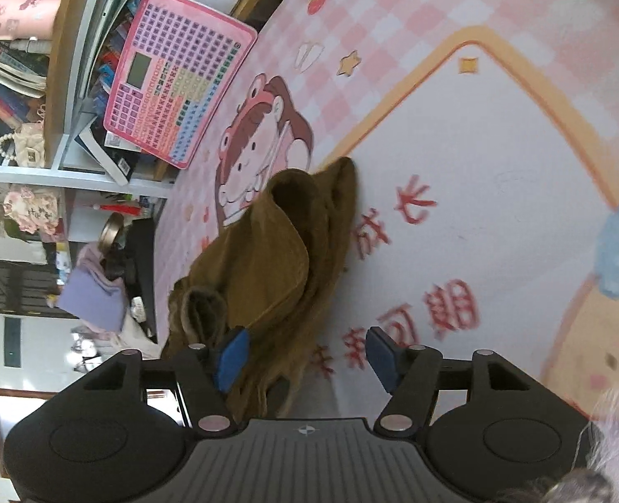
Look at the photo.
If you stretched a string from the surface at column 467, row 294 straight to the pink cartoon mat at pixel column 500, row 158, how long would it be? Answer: 7.2 centimeters
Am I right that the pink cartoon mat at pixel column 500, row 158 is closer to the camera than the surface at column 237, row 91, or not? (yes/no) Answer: yes
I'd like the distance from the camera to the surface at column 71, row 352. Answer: 204.0 centimeters
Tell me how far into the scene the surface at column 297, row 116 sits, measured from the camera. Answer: 27.8 centimeters
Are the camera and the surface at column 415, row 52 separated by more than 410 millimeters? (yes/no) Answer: no
